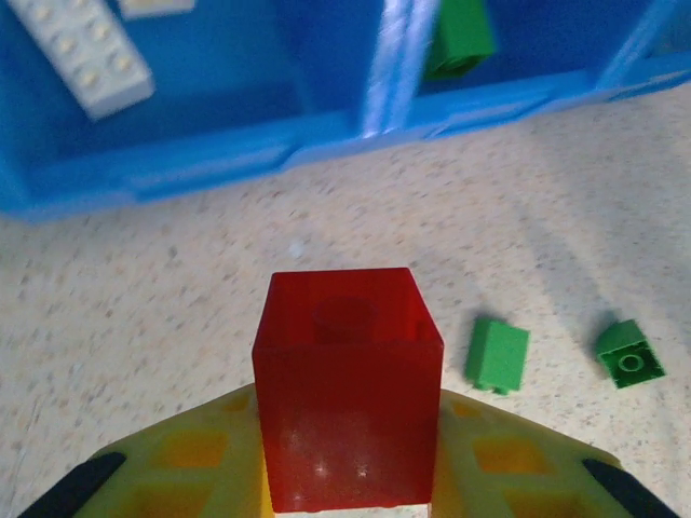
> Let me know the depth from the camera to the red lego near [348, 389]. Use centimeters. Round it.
7 cm.
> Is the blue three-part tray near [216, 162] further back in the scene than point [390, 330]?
Yes.
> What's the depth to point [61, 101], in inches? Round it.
8 in.
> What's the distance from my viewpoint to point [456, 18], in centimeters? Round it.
24 cm.
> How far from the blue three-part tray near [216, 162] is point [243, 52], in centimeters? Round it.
9 cm.
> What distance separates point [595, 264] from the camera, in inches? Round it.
12 in.
